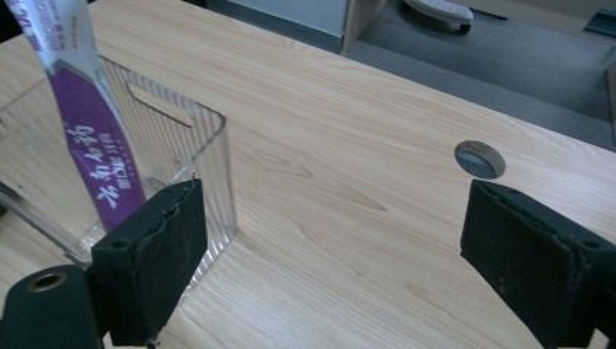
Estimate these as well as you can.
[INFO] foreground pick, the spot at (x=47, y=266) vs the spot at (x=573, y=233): the spot at (x=573, y=233)
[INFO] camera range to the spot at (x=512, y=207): 77 millimeters
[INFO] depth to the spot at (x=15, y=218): 245 millimeters
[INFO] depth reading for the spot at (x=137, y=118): 207 millimeters
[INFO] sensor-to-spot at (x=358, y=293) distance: 227 millimeters
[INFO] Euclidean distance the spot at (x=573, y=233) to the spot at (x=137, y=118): 225 millimeters
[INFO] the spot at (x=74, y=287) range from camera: 56 millimeters
